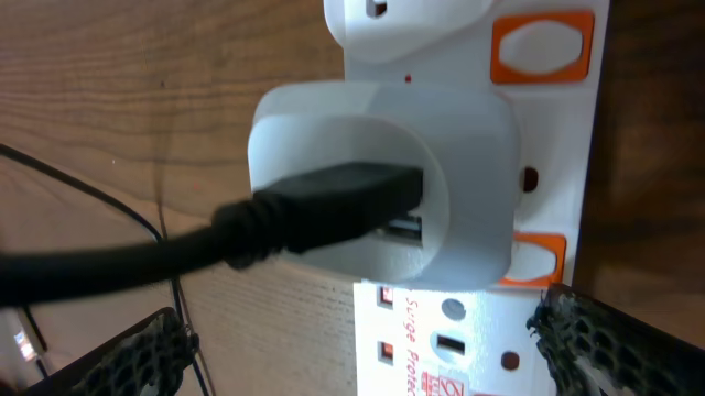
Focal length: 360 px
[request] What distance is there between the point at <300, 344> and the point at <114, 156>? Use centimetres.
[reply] About 17.4 cm.
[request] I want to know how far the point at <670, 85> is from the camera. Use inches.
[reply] About 3.5 in.
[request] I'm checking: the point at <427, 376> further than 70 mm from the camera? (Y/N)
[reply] Y.
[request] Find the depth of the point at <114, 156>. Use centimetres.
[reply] About 23.6 cm.
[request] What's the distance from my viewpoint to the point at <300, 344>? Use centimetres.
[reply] About 18.5 cm.
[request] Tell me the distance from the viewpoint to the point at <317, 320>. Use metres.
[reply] About 0.174 m.
